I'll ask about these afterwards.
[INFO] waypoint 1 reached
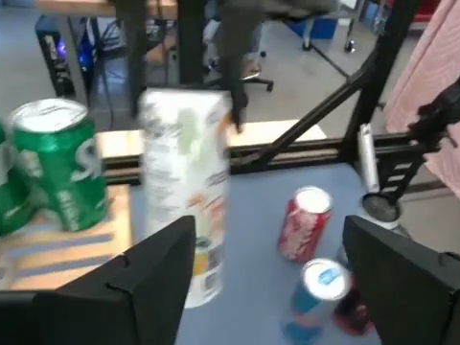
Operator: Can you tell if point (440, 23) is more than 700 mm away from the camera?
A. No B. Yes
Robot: B
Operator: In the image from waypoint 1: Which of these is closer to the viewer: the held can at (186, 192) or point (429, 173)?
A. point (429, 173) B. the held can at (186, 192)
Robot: B
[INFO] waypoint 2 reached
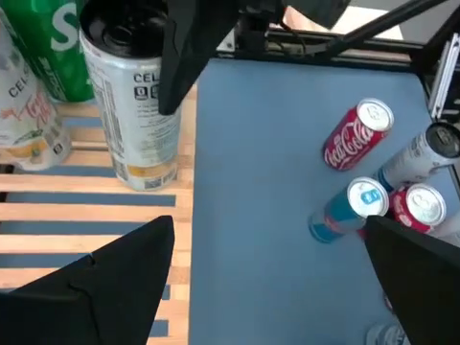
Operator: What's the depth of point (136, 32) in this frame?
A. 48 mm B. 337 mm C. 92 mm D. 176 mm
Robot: D
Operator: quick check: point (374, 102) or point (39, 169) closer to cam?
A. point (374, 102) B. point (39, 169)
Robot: B
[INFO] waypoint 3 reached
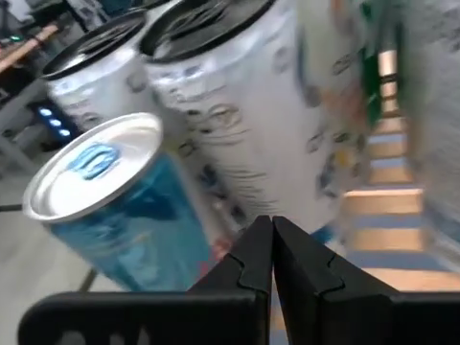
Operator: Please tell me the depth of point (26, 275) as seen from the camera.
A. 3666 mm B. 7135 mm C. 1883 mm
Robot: C
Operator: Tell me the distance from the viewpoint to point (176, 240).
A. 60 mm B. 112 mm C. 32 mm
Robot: B
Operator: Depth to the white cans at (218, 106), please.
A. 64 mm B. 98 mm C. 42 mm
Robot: B
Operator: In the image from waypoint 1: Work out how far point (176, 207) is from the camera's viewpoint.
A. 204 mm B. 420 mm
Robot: A
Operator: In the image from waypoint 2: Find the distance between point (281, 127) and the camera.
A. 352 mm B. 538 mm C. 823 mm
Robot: B
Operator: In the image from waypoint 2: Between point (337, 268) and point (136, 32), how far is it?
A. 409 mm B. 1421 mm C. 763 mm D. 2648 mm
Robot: A
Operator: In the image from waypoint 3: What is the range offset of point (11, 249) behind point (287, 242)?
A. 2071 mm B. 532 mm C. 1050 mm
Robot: A
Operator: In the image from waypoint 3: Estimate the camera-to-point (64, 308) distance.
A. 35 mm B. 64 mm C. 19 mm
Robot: A
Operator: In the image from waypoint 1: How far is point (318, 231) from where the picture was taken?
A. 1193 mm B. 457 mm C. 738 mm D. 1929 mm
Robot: B
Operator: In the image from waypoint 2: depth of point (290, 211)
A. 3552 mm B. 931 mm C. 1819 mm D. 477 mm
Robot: D
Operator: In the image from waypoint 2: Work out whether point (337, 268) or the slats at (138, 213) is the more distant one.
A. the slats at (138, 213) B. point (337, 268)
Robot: B
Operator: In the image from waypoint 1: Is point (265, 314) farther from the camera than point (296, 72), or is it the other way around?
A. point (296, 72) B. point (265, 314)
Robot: A
